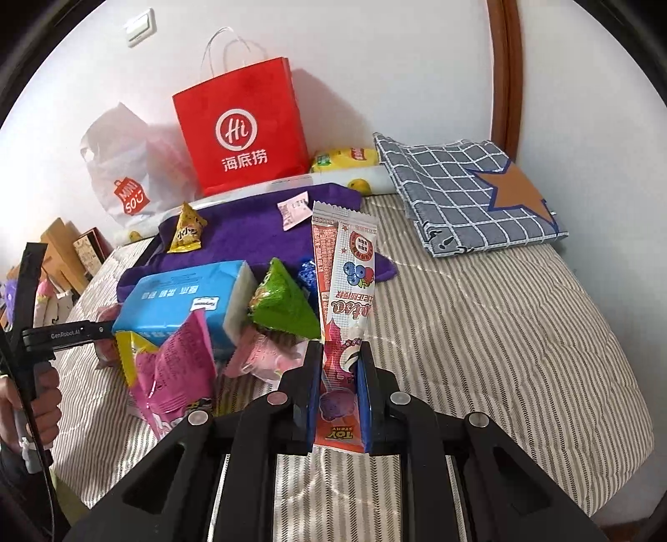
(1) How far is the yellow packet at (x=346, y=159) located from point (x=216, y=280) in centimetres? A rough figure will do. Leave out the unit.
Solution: 37
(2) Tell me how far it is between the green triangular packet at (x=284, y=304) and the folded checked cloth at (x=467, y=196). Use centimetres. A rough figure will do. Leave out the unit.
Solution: 32
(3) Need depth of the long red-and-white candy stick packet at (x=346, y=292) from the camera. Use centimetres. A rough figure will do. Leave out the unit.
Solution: 10
